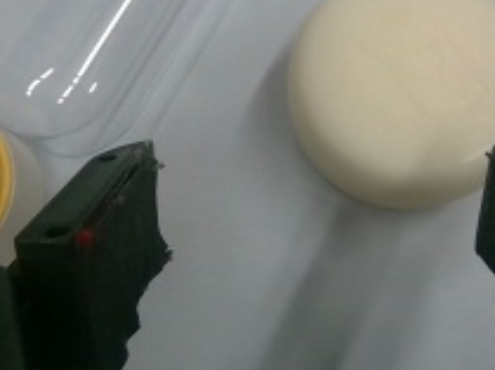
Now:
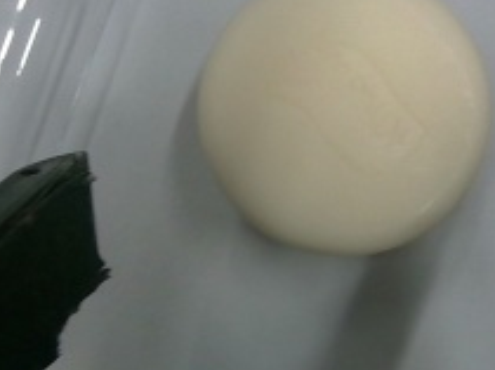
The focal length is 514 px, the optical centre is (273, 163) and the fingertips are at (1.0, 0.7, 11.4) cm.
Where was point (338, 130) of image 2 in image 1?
[415, 77]
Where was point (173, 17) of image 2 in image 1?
[269, 3]
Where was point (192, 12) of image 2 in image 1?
[286, 1]
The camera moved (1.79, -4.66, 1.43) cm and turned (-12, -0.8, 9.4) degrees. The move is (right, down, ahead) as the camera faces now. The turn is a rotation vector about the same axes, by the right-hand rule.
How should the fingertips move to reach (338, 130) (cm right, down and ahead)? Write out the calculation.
Same point in image 1: (415, 77)
Lens distortion: small
Without the rotation = (415, 77) rotated by (12, 0.8, -9.4) degrees = (406, -65)
Parallax in y = -65 - 130 = -195 px
Pixels from centre = -65 - 163 = -228 px
Depth = (focal length × move down - pixels from centre × move ahead) / parallax = (514 × (-4.66) - (-228) × 1.43) / (-195) = (-2395.24 - (-326.04)) / (-195) = -2069.2 / (-195) = 10.6 cm
Right of the camera = (x - centre x) × depth / focal length = (338 - 273) × 10.6 / 514 = 1.3 cm
Down from the camera = (y - centre y) × depth / focal length = (130 - 163) × 10.6 / 514 = -0.7 cm
Offset = (right, down, depth) - fingertips = (1.3, -0.7, 10.6) - (1.0, 0.7, 11.4) = (0.3, -1.4, -0.8) cm
Between the fingers? maybe
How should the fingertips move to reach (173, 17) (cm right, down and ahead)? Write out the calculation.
Same point in image 1: (269, 3)
Lens distortion: small
Without the rotation = (269, 3) rotated by (12, 0.8, -9.4) degrees = (238, -122)
Parallax in y = -122 - 17 = -139 px
Pixels from centre = -122 - 163 = -285 px
Depth = (focal length × move down - pixels from centre × move ahead) / parallax = (514 × (-4.66) - (-285) × 1.43) / (-139) = (-2395.24 - (-407.55)) / (-139) = -1987.69 / (-139) = 14.3 cm
Right of the camera = (x - centre x) × depth / focal length = (173 - 273) × 14.3 / 514 = -2.8 cm
Down from the camera = (y - centre y) × depth / focal length = (17 - 163) × 14.3 / 514 = -4.1 cm
Offset = (right, down, depth) - fingertips = (-2.8, -4.1, 14.3) - (1.0, 0.7, 11.4) = (-3.8, -4.8, 2.9) cm
Between the fingers? no
